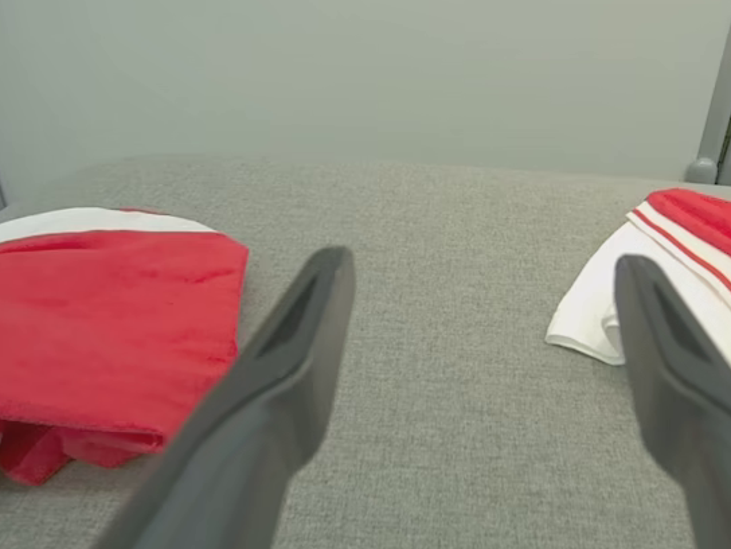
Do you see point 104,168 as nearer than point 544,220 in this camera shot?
No

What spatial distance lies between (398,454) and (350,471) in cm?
1.9

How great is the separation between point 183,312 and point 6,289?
0.213 ft

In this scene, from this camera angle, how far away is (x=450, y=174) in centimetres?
46.2

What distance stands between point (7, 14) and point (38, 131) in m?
0.15

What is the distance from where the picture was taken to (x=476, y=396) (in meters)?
0.28

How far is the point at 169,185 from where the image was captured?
464 millimetres

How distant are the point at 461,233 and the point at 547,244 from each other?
0.168 ft

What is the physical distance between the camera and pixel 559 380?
0.28 metres

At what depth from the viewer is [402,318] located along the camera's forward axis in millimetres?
320

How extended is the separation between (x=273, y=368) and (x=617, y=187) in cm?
41.5

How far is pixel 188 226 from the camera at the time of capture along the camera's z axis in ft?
1.16

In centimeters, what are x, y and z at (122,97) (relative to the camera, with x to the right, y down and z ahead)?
(-31.3, -23.2, 89.0)

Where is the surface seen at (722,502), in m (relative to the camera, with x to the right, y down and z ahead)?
(0.039, 0.025, 0.068)

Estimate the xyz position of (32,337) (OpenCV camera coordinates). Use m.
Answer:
(-0.116, 0.022, 0.249)

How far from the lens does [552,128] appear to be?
814mm

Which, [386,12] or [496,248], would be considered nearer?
[496,248]

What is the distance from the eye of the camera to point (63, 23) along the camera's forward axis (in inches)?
33.39

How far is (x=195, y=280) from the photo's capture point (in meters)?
0.30

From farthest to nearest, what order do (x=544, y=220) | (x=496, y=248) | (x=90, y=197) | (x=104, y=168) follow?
(x=104, y=168) > (x=90, y=197) > (x=544, y=220) > (x=496, y=248)

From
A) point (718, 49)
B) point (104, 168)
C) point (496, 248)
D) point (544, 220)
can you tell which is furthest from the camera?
point (718, 49)

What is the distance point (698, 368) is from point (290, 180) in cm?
39.6

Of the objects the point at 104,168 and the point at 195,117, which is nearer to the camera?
the point at 104,168
